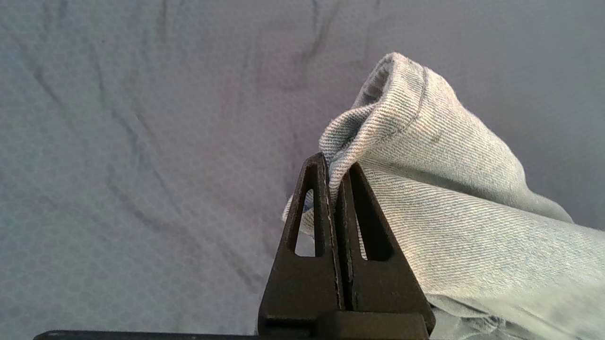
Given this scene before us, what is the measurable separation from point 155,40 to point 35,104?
3.62 inches

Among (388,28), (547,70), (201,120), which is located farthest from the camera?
(547,70)

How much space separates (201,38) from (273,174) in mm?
125

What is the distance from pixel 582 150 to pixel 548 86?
0.09 metres

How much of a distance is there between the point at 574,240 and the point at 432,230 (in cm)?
9.6

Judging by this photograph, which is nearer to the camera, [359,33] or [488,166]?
[488,166]

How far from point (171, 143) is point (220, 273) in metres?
0.10

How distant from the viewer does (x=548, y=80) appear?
38.9cm

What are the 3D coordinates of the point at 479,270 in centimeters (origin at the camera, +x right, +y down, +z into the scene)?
(9.8, 5.5, 17.1)

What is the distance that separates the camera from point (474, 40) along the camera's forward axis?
352 millimetres

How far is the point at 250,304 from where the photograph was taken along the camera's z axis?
0.21m

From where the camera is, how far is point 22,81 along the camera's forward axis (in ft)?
0.68

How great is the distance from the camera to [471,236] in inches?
6.39

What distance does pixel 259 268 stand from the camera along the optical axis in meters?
0.22

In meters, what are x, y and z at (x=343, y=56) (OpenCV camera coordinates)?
(0.038, -0.108, 0.287)

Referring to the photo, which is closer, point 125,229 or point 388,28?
point 125,229

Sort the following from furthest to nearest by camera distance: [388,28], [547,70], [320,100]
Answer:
[547,70]
[388,28]
[320,100]

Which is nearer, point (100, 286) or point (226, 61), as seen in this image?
point (100, 286)

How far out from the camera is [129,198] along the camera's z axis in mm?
209

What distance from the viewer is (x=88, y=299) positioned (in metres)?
0.19

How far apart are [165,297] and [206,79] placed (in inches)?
6.38

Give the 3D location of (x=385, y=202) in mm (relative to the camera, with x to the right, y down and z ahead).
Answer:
(41, 15, 155)

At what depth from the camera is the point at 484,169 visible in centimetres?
16.0
